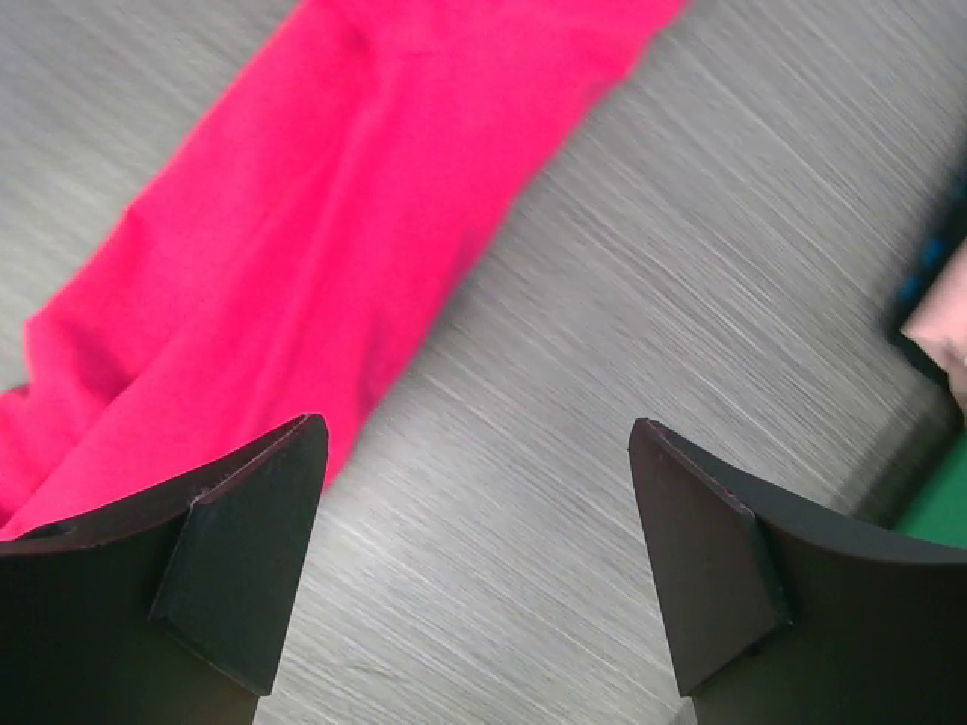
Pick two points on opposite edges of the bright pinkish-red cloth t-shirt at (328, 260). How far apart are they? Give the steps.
Physical size ≈ 13.7 cm
Opposite edges: (179, 151), (425, 331)
Size in pixels = √((425 − 179)² + (331 − 151)²) = 305 px
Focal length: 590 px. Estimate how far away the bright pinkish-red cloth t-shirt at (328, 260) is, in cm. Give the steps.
Distance from the camera = focal length × physical size / size in pixels = 590 × 13.7 / 305 = 26.5 cm
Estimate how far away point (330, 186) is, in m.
0.261
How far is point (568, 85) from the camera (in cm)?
27.7
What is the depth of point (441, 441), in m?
0.299
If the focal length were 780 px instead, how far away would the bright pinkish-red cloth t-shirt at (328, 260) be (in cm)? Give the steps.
Distance from the camera = focal length × physical size / size in pixels = 780 × 13.7 / 305 = 35.0 cm
